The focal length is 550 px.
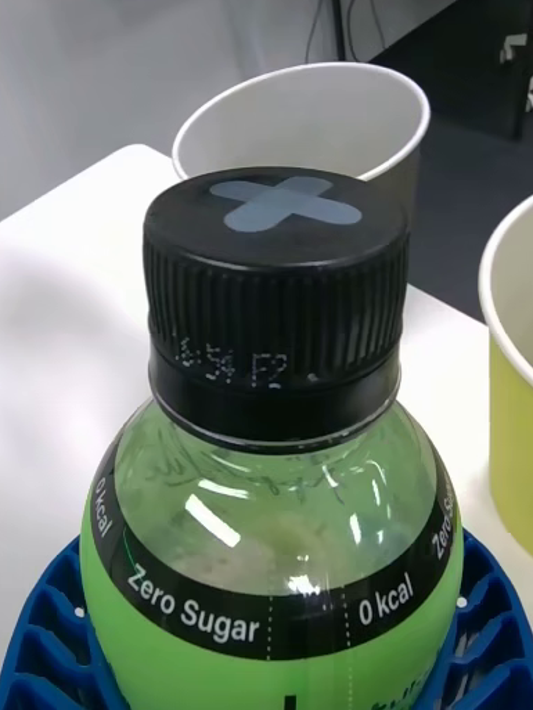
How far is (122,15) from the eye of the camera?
5.336 ft

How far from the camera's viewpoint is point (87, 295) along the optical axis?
2.375 ft

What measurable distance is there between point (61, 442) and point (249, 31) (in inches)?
75.45

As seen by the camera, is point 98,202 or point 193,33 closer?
point 98,202

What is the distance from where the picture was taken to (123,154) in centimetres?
95.4

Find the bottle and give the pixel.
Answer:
[273,486]

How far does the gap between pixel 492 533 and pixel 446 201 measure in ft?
5.164

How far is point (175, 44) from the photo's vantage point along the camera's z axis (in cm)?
179.6

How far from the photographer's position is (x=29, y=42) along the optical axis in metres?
1.488

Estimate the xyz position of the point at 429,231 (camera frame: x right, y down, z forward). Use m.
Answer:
(0.520, -0.393, 1.716)

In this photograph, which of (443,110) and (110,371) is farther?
(443,110)

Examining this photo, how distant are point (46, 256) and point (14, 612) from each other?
1.670 ft

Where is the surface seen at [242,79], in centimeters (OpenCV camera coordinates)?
(-9.2, -107.2, 207.4)

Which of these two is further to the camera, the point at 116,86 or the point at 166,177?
the point at 116,86

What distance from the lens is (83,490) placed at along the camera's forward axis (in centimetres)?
53.4

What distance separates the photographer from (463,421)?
49.6 cm

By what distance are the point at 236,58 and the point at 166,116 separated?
0.366 metres

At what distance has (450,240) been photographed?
1670mm
